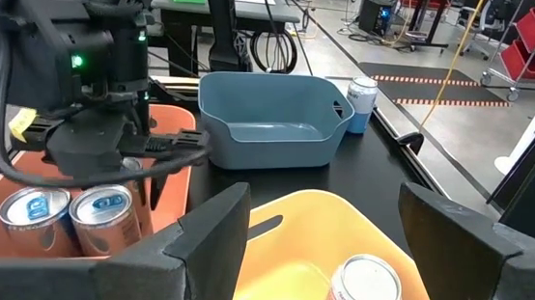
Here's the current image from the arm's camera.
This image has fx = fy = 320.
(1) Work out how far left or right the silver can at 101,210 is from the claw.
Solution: 0.189 metres left
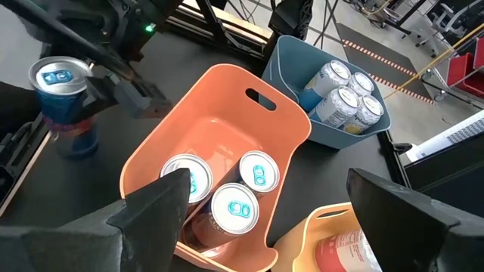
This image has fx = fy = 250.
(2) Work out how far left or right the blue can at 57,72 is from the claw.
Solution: 0.198 metres left
